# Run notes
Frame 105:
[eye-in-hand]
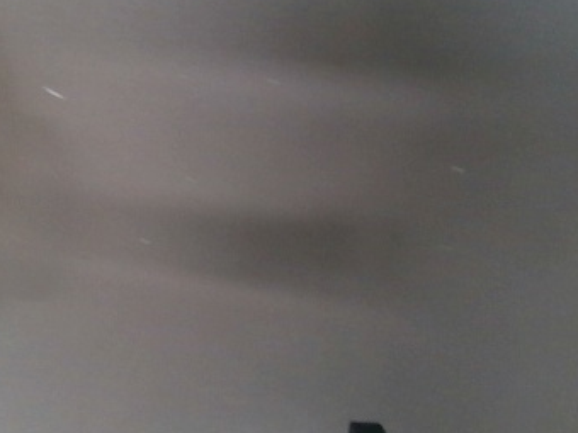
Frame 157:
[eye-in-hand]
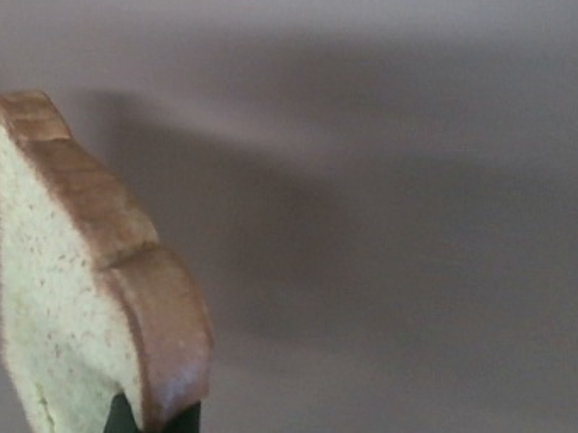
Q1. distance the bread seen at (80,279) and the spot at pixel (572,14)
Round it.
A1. 9 inches

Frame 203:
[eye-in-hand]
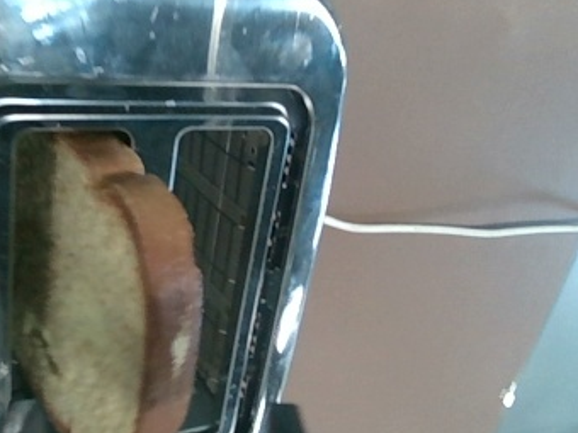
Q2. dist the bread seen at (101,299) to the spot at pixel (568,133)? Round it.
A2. 22 inches

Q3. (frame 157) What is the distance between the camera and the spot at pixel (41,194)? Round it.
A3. 6 inches

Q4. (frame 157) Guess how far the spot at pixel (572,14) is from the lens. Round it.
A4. 11 inches

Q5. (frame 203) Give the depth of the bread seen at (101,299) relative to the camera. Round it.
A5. 7 inches

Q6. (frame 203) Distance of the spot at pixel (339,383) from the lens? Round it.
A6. 24 inches

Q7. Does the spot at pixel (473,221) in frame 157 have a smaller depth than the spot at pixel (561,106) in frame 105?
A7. No

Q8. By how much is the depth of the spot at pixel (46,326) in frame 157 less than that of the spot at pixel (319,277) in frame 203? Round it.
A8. 14 inches

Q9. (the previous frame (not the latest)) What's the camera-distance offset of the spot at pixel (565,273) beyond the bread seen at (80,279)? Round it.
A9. 6 inches

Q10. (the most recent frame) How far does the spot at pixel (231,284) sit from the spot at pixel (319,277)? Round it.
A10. 11 inches

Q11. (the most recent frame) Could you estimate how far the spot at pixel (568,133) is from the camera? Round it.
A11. 25 inches

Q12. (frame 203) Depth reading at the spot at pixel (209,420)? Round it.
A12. 11 inches

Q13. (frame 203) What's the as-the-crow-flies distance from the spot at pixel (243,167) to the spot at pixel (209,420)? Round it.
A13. 5 inches

